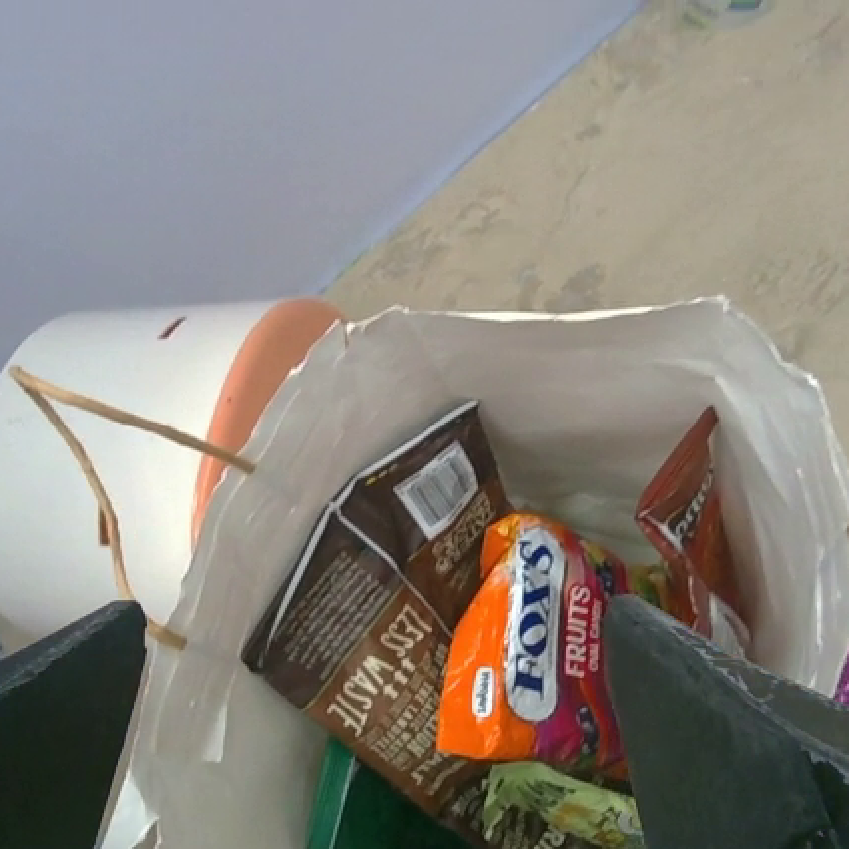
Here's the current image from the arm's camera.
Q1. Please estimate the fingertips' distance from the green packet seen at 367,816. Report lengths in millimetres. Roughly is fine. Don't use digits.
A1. two hundred sixty millimetres

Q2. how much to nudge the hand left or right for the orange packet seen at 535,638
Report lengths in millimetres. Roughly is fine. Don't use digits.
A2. right sixty-six millimetres

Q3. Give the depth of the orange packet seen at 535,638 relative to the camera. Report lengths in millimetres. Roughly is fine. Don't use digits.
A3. three hundred sixty-five millimetres

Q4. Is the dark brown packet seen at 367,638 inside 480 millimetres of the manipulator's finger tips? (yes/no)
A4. yes

